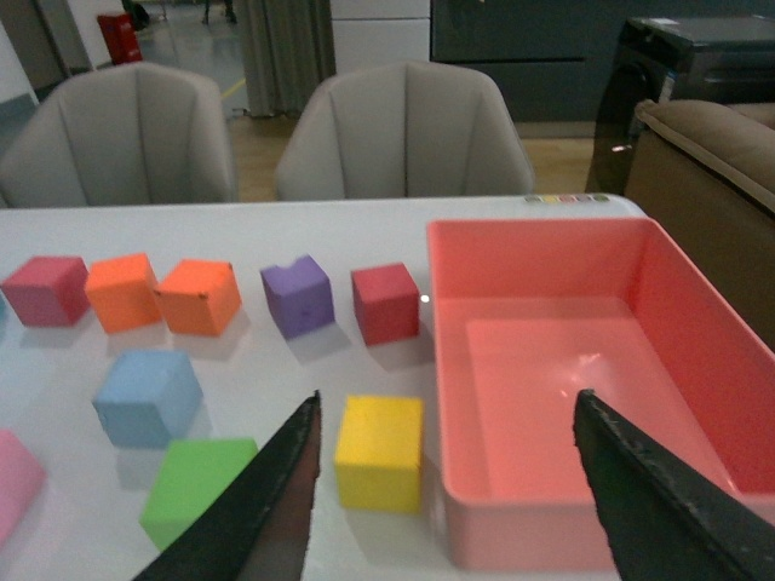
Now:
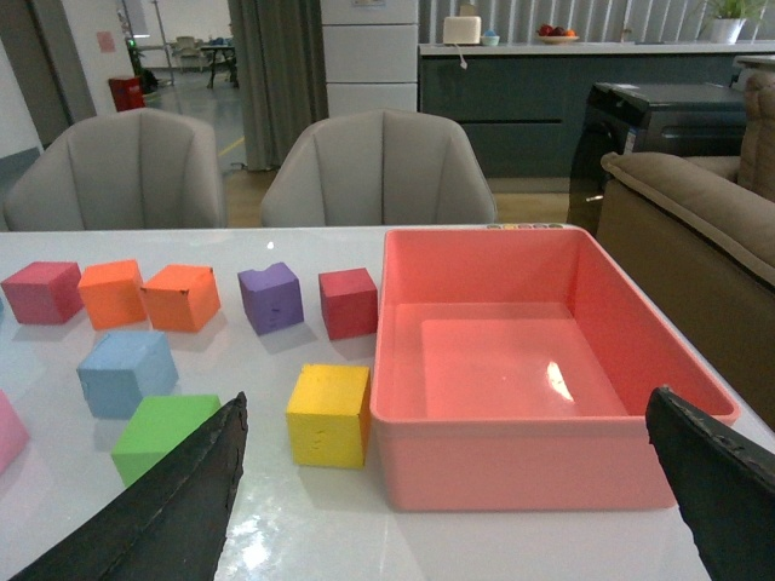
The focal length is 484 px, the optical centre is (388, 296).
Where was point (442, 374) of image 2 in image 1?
[495, 390]
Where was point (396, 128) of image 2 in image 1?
[421, 84]
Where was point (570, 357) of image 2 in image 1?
[638, 369]
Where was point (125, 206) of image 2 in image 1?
[127, 173]
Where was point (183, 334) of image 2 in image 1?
[203, 339]
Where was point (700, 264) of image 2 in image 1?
[745, 229]
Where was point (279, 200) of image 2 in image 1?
[294, 167]
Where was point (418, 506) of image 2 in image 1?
[486, 567]
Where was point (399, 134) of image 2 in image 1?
[424, 90]
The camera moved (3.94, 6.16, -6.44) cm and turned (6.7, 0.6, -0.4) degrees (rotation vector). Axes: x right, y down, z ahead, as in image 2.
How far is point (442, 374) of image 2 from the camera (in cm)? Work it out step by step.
In image 1: (495, 390)
Lens distortion: small
Without the rotation = (495, 390) rotated by (-6.7, -0.6, 0.4) degrees = (492, 451)
Parallax in y = 451 - 374 = 77 px
Pixels from centre = 451 - 296 = 155 px
Depth = (focal length * move down - pixels from centre * move ahead) / parallax = (484 * 6.16 - 155 * (-6.44)) / 77 = (2981.44 - (-998.2)) / 77 = 3979.64 / 77 = 51.7 cm
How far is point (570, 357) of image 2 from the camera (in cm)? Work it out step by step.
In image 1: (638, 369)
Lens distortion: small
Without the rotation = (638, 369) rotated by (-6.7, -0.6, 0.4) degrees = (637, 429)
Parallax in y = 429 - 357 = 72 px
Pixels from centre = 429 - 296 = 133 px
Depth = (focal length * move down - pixels from centre * move ahead) / parallax = (484 * 6.16 - 133 * (-6.44)) / 72 = (2981.44 - (-856.52)) / 72 = 3837.96 / 72 = 53.3 cm
